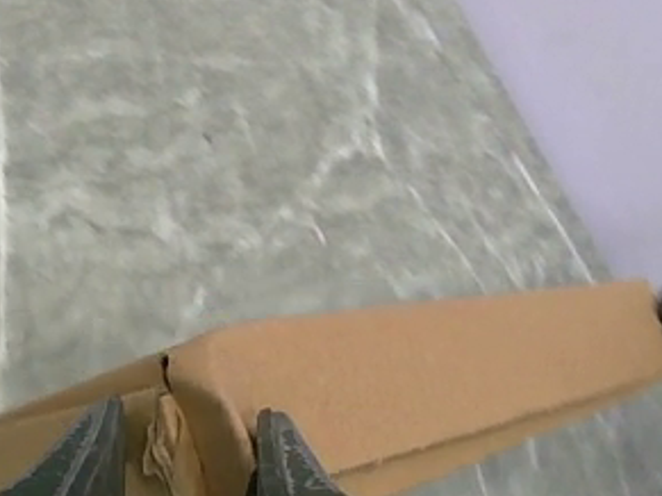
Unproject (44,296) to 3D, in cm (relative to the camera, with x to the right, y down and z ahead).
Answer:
(-9.8, 1.7, 29.5)

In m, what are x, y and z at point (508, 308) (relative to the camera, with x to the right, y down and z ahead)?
(0.045, 0.016, 0.233)

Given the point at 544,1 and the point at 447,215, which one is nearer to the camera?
the point at 447,215

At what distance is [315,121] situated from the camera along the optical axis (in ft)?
1.501

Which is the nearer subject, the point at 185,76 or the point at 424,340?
the point at 424,340

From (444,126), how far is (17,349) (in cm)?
33.5

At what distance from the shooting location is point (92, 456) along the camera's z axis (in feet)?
0.371

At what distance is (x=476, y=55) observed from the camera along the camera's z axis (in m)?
0.629

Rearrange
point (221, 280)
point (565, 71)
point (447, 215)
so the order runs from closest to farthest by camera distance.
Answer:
point (221, 280)
point (447, 215)
point (565, 71)

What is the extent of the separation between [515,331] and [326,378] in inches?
2.93

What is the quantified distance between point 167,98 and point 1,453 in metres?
0.241

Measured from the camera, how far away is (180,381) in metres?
0.151

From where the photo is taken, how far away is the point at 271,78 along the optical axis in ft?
1.481

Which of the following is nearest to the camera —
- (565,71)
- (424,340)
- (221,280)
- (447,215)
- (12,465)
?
(12,465)

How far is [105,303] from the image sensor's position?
1.021ft

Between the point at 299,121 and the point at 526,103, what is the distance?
24.6 cm

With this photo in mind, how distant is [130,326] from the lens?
314mm

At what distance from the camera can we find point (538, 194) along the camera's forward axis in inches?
23.21

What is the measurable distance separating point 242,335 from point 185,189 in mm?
215

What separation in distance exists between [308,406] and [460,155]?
0.395m

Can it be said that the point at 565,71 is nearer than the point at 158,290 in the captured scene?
No

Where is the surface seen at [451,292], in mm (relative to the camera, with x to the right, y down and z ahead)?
(61, 23, 466)

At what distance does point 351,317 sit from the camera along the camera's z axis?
188 millimetres
